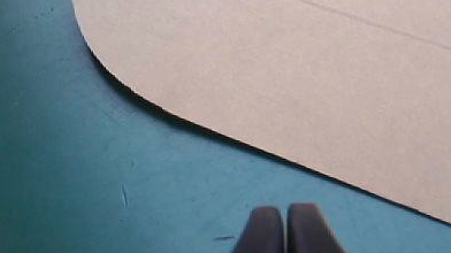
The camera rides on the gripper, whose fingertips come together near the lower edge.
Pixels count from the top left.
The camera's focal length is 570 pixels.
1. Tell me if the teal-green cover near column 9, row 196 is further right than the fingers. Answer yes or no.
no
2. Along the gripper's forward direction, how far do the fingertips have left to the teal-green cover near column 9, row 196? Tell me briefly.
Close to 5.1 in.
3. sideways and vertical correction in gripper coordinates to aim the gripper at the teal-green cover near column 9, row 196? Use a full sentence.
Move the gripper 4.9 in to the left and 2.5 in down.
